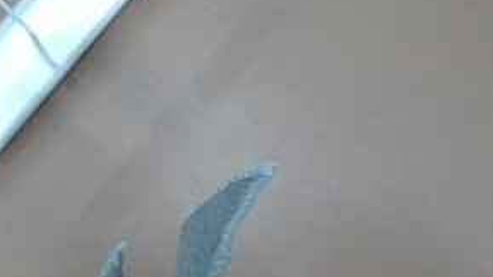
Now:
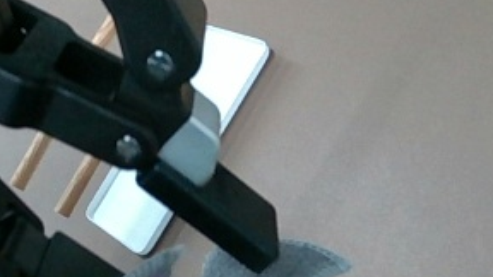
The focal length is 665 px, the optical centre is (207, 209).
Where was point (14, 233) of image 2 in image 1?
moved
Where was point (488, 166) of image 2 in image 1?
[331, 120]
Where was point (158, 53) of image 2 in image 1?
moved
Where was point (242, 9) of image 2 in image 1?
out of view
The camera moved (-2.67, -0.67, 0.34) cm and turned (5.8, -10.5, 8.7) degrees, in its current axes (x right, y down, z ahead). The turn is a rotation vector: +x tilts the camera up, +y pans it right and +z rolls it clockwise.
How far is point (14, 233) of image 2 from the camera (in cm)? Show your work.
Same point in image 1: it moved, so can't triangulate
Depth by eye ≈ 18.9 cm
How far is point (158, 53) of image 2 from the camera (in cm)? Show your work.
Same point in image 1: it moved, so can't triangulate
Depth by eye ≈ 14.8 cm
